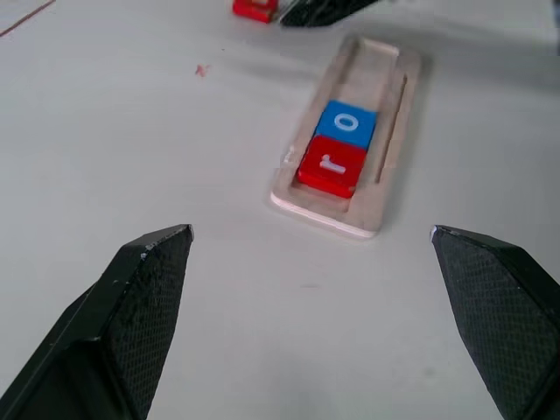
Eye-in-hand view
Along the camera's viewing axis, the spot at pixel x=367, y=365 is 6 in out.
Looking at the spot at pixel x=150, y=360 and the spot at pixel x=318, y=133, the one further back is the spot at pixel x=318, y=133.
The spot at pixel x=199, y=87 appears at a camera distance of 8 in.
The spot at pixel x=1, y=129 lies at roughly 7 in from the camera.
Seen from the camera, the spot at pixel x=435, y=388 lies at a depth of 5 in.
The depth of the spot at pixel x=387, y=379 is 5 in.
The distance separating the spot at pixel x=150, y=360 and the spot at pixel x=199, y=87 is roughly 7 in.
